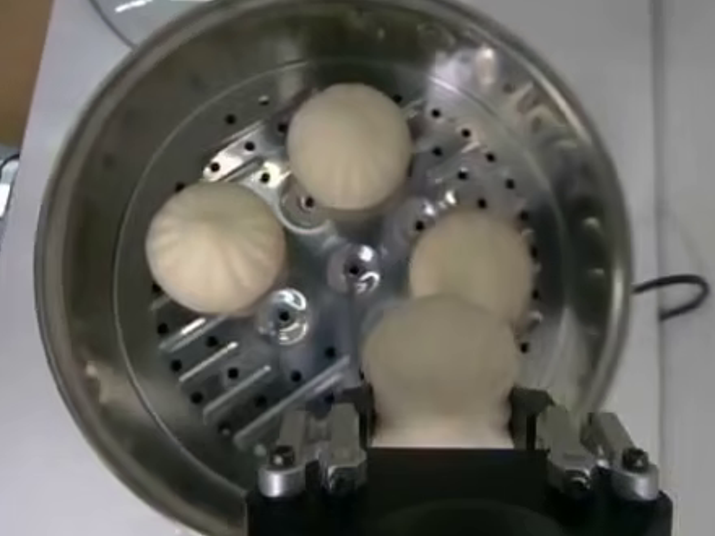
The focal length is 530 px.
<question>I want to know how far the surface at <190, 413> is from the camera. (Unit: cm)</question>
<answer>Approximately 32.1 centimetres.</answer>
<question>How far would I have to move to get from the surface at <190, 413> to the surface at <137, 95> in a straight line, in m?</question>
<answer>Around 0.180 metres, point to point.</answer>
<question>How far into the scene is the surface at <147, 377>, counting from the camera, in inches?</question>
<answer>About 12.5 inches from the camera.</answer>
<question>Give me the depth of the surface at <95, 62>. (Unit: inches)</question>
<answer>That's 20.5 inches.</answer>
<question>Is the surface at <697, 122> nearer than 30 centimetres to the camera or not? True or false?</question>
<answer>False.</answer>
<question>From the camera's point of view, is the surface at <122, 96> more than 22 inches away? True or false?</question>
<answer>False.</answer>
